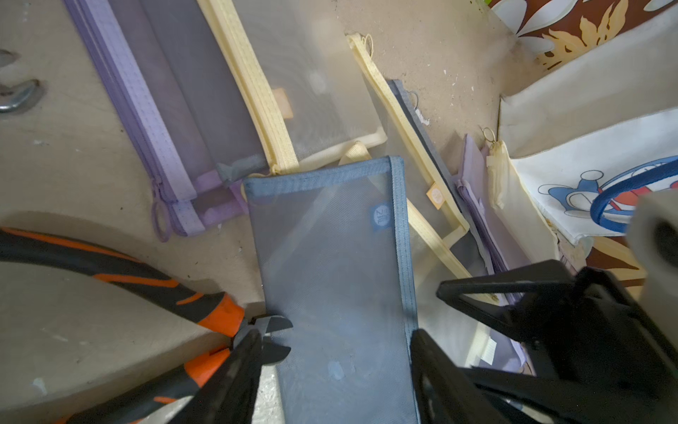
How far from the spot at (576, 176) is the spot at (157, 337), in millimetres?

524mm or so.

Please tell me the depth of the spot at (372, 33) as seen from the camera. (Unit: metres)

Somewhere near 0.279m.

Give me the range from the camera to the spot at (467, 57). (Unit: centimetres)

Close to 39.7cm.

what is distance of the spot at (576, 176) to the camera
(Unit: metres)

Roughly 0.356m from the viewpoint.

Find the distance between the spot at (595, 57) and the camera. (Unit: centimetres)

Looks like 33.1cm.

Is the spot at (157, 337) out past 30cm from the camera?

No

